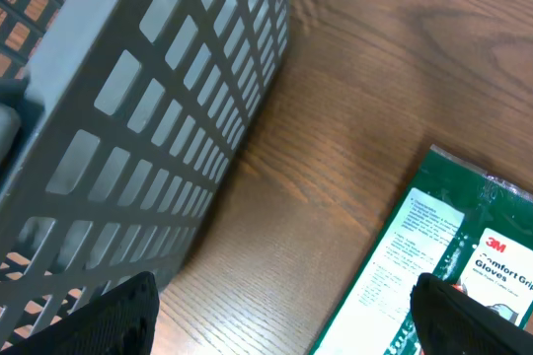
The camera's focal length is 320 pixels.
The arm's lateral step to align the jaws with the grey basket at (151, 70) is 6.2 cm left.
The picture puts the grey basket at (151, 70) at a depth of 15.4 cm.
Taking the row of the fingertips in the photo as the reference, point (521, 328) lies below it.
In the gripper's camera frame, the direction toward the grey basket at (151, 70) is up.
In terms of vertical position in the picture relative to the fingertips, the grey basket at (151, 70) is further up.
